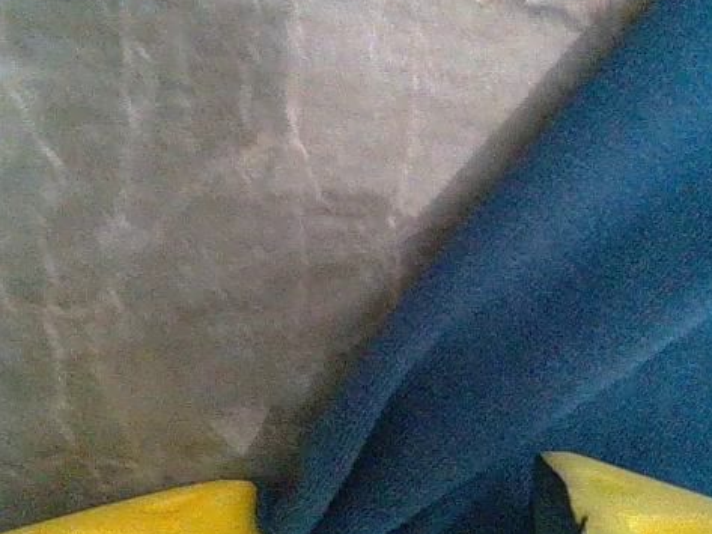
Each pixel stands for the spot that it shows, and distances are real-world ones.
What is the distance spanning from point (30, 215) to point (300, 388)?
40 mm

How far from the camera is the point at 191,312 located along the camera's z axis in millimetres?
75

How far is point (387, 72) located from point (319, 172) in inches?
0.57

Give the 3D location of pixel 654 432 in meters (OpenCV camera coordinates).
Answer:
(0.049, 0.027, 0.096)

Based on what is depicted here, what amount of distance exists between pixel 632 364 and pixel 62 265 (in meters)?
0.078

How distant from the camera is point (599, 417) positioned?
0.092 metres

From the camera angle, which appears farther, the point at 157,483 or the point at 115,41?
the point at 157,483

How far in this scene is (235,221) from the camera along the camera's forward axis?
0.073 m

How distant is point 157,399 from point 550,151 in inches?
2.42

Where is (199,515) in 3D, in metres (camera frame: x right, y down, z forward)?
(-0.020, 0.031, 0.075)

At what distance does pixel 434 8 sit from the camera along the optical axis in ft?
0.230

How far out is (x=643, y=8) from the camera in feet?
0.255

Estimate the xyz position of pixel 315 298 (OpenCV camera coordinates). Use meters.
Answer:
(-0.005, 0.004, 0.079)

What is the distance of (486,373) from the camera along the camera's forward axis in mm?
83

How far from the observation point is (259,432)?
0.084 metres

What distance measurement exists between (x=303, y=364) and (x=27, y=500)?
0.130 ft

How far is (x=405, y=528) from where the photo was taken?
0.091 m

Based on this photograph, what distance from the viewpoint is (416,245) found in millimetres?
81

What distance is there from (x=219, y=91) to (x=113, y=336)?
3.2cm
